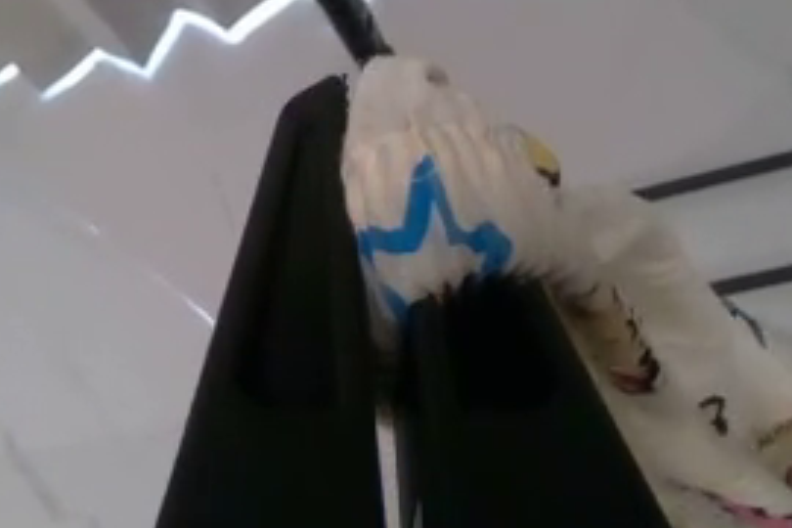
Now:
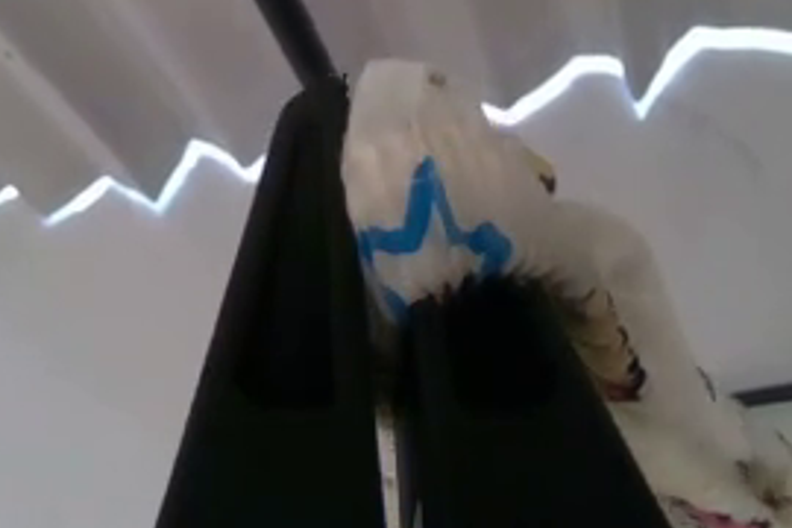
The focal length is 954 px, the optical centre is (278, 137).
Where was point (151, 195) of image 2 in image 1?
[139, 62]
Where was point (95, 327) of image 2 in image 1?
[95, 184]
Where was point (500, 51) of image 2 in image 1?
out of view
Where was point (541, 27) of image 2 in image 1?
out of view
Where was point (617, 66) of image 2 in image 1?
out of view
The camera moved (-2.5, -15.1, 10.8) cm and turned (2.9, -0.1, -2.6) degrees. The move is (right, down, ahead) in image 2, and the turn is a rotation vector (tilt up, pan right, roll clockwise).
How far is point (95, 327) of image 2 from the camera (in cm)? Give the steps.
Same point in image 1: (95, 184)
Lens distortion: small
Corrected for the turn = (95, 184) rotated by (-2.9, 0.1, 2.6) degrees = (93, 224)
Shift in y = 224 - 327 = -103 px
Pixels from centre = 224 - 137 = 87 px
Depth = (focal length · move down - pixels from centre · move ahead) / shift = (954 · (-15.1) - 87 · 10.8) / (-103) = (-14405.4 - 939.6) / (-103) = -15345 / (-103) = 149.0 cm
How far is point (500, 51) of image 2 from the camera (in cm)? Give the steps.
Same point in image 1: out of view, so can't triangulate
Depth by eye ≈ 134.7 cm
